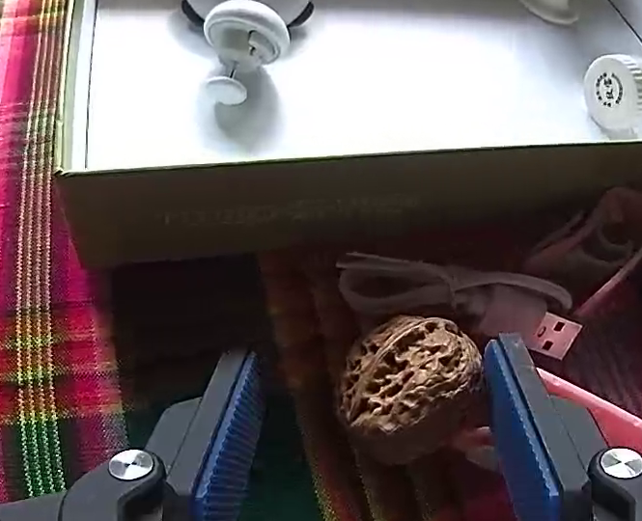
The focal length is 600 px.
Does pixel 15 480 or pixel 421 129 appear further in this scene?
pixel 421 129

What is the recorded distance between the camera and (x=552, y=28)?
223mm

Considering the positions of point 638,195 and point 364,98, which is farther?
point 364,98

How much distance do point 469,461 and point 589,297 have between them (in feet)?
0.170

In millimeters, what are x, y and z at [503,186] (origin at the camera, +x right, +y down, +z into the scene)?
(45, -18, 140)

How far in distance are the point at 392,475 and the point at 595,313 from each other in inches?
2.56

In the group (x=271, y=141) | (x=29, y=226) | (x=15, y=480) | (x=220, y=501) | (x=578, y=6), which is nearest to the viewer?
(x=220, y=501)

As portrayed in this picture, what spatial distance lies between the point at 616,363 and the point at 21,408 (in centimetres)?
14.8

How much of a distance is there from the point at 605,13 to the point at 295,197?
20.7 cm

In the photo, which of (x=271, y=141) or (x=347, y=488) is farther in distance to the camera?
(x=271, y=141)

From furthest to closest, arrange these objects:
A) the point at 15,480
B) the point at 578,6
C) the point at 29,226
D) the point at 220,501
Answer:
the point at 578,6, the point at 29,226, the point at 15,480, the point at 220,501

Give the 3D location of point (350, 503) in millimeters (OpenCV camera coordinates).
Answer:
(6, 52, 119)

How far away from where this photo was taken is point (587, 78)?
0.632 ft

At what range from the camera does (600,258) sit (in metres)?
0.148

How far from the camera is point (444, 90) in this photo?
18.8 cm

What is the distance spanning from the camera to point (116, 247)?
0.422ft

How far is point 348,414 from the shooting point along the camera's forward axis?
0.113 metres

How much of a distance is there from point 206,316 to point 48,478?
5.2cm

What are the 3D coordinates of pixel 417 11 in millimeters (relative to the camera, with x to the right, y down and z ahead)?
(36, -94, 209)

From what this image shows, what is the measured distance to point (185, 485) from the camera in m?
0.079

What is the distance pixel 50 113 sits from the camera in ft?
0.518

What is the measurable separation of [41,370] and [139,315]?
0.086 feet

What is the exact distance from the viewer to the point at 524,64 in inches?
8.08
